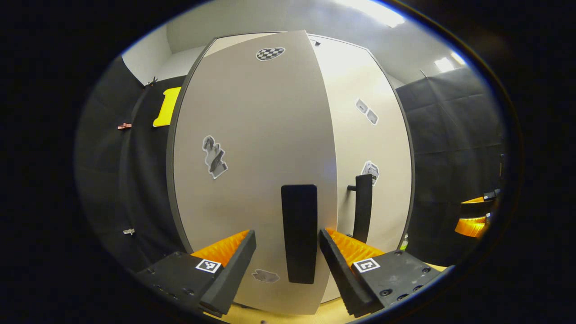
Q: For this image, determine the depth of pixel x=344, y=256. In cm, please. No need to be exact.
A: about 8 centimetres
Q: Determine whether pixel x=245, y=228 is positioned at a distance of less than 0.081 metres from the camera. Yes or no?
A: no
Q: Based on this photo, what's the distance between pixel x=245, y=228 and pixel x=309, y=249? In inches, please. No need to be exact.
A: about 3 inches
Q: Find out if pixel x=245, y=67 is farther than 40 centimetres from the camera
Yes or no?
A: no
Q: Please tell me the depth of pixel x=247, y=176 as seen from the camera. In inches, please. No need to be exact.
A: about 6 inches
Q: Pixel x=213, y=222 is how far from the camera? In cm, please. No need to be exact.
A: about 17 centimetres
